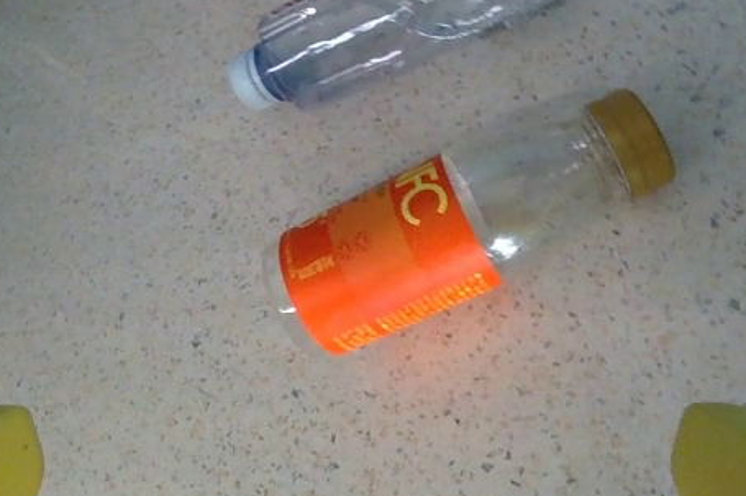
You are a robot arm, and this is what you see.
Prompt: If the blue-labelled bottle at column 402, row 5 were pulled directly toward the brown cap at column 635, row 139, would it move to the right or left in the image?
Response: Right.

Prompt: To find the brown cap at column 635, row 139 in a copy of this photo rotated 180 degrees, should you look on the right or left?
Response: Left.

